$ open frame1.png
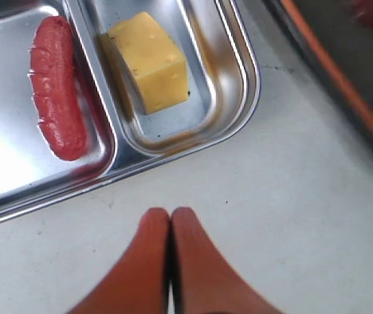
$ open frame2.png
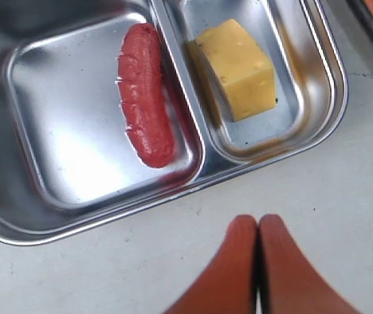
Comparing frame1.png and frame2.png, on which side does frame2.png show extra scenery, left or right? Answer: left
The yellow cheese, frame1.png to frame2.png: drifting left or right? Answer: right
